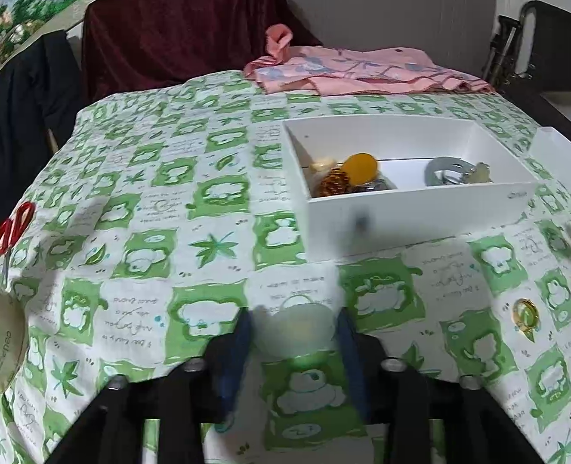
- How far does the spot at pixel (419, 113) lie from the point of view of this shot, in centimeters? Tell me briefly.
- Around 29.3 centimeters.
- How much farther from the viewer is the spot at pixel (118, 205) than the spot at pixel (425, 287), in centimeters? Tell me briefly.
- Estimated 6.9 centimeters.
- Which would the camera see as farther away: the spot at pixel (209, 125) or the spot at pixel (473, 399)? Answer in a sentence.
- It's the spot at pixel (209, 125).
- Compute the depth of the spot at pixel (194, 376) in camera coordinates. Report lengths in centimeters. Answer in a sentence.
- It's 7.0 centimeters away.
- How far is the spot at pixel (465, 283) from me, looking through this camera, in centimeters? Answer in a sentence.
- I'd estimate 13.0 centimeters.
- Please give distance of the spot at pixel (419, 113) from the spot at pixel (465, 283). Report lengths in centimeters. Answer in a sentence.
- That's roughly 25.7 centimeters.
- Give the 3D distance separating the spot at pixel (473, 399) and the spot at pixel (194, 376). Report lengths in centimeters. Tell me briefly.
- 8.5 centimeters or so.
